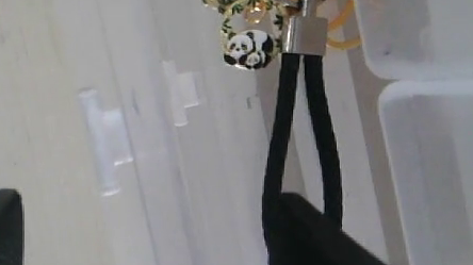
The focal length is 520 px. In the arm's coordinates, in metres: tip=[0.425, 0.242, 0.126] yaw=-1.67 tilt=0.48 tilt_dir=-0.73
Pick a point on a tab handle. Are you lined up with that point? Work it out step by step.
Tab handle: pixel (101, 142)
Where the gripper would land: (72, 161)
Gap right in the picture ~ 0.014 m
Gap up in the picture ~ 0.008 m
Picture right, in the arm's axes = (cos(yaw), sin(yaw)) = (cos(-1.67), sin(-1.67)) = (-0.099, -0.995)
Picture up, in the arm's axes = (-sin(yaw), cos(yaw)) = (0.995, -0.099)
Move = gap right * picture right + gap up * picture up = 0.014 * (-0.099, -0.995) + 0.008 * (0.995, -0.099) = (0.007, -0.015) m
Goal = tip + move = (0.425, 0.242) + (0.007, -0.015) = (0.432, 0.227) m
Distance to move = sqrt(0.007**2 + (-0.015)**2) = 0.017 m
Lined up (within 0.02 m)? 0.017 < 0.02, so yes
